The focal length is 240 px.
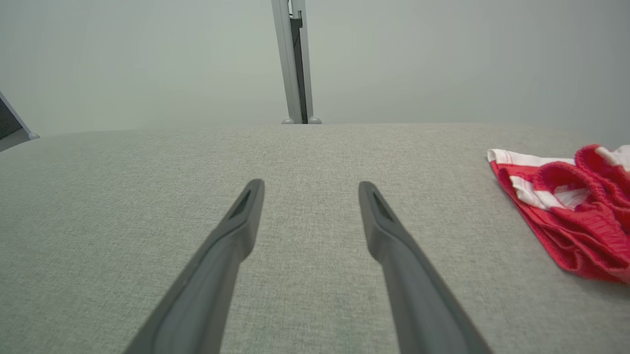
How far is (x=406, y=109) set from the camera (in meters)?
0.64

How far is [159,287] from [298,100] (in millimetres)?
571

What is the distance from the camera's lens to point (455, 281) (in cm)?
15.8

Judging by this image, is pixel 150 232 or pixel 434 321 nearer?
pixel 434 321

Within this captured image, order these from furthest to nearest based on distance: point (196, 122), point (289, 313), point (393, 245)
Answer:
point (196, 122), point (289, 313), point (393, 245)

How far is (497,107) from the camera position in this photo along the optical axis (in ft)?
1.96

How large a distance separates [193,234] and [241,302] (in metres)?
0.08

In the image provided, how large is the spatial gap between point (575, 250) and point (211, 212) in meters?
0.28

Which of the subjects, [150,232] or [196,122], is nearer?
[150,232]

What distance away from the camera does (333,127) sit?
375 mm

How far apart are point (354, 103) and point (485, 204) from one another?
0.49 metres

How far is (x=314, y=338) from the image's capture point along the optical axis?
139 millimetres

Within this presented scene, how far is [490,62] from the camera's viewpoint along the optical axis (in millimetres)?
545

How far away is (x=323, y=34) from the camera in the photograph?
0.56 m

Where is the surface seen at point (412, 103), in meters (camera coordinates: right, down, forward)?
(0.257, -0.183, 0.625)

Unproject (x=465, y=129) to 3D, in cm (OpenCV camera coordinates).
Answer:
(21.5, -6.4, 33.9)

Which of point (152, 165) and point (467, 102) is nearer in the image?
point (152, 165)

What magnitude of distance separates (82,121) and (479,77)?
117.5 cm

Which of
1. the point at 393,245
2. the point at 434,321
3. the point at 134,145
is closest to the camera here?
the point at 434,321

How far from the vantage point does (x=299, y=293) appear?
15.9 centimetres

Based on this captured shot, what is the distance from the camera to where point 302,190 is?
24.0 centimetres

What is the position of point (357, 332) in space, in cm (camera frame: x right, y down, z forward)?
(2.5, 9.3, 14.0)

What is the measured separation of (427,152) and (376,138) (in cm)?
6.8
